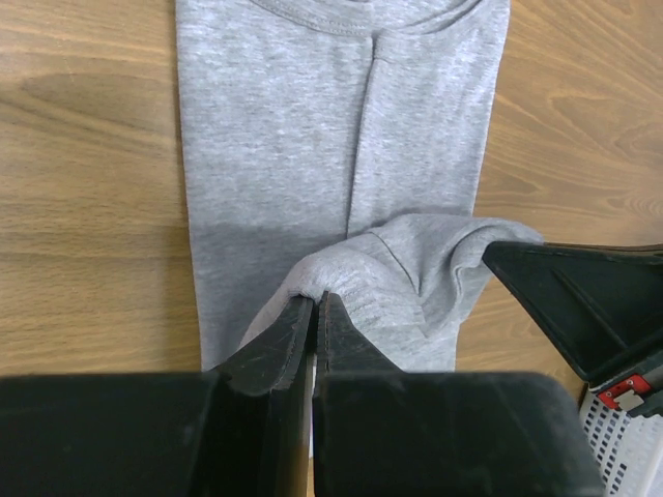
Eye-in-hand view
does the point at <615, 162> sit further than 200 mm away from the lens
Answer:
yes
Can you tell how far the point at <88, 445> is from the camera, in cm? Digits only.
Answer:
3.0
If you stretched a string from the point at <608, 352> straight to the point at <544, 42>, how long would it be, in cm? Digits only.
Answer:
23.7
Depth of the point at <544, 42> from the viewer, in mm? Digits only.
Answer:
304
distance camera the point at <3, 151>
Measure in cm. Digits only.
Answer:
15.0
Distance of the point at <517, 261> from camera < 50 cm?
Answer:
yes
